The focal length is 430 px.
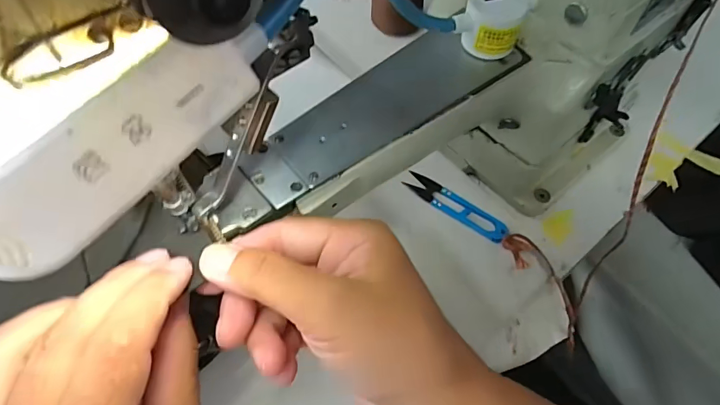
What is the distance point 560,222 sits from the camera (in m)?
0.394

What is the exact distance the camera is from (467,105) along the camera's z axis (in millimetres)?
272

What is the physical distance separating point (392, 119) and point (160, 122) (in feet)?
0.539

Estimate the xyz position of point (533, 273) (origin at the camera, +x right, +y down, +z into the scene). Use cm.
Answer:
(14.3, 5.8, 34.7)

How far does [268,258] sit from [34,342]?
8.6 centimetres

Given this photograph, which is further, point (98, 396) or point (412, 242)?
point (412, 242)

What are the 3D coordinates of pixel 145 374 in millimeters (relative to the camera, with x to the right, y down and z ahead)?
(-79, 64, 167)

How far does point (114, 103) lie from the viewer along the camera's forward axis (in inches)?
4.14

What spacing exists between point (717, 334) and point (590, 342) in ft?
0.580

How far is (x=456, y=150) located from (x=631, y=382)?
0.527m

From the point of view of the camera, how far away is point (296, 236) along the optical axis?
216 mm

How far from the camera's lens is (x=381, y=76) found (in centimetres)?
29.1

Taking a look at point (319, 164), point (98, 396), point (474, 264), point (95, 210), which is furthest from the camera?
point (474, 264)

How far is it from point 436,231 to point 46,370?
26.7cm

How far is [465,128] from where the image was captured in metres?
0.294

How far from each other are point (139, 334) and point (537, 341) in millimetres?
301

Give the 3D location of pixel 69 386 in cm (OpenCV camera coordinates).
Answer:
(-9.8, 6.2, 15.5)

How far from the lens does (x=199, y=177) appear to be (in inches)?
9.24

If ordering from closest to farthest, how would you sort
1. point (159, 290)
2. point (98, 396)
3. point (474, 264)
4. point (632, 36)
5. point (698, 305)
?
1. point (98, 396)
2. point (159, 290)
3. point (632, 36)
4. point (474, 264)
5. point (698, 305)

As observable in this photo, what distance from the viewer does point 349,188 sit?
0.252 meters

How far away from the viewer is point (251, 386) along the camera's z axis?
0.311 meters

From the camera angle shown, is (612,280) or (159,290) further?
(612,280)

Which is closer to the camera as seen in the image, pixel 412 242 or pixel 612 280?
pixel 412 242
